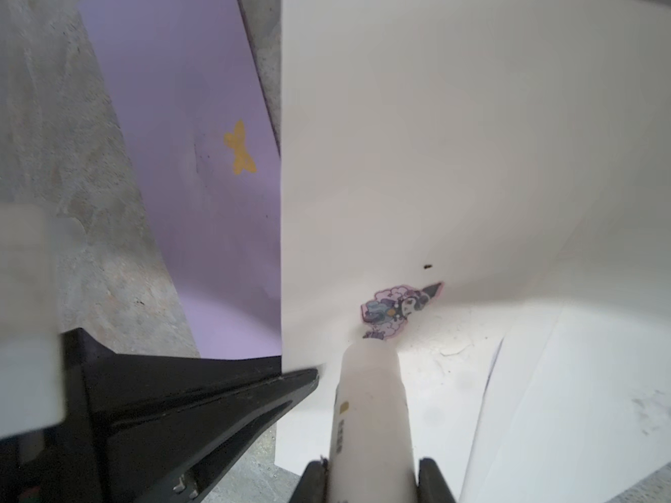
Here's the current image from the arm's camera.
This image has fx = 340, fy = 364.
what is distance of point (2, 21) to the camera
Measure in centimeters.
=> 28.8 cm
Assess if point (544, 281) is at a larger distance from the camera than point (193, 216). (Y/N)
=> N
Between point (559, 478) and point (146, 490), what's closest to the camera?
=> point (146, 490)
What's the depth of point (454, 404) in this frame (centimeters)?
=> 15.3 cm
